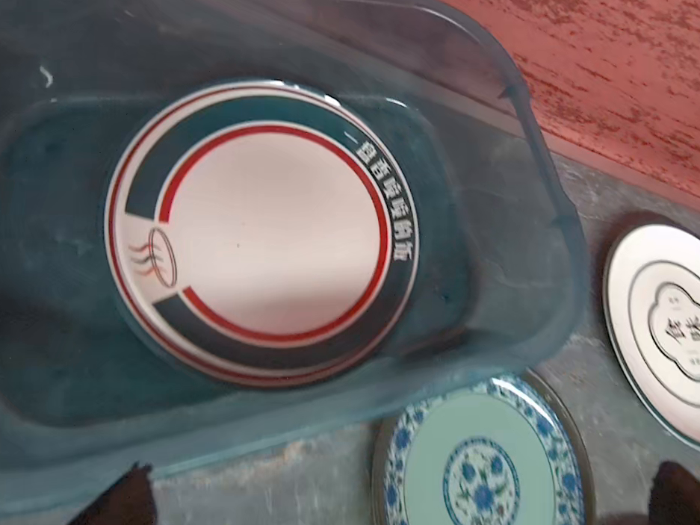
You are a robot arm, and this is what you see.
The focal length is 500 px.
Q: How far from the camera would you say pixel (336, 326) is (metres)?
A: It's 0.313m away.
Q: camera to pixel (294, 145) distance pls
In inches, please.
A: Depth: 13.7in.
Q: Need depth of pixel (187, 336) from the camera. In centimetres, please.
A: It's about 28.6cm away.
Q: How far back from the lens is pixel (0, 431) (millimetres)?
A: About 275mm.
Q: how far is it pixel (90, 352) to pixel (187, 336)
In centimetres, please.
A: About 5.4cm apart.
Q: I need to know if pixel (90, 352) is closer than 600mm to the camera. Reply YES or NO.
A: YES.
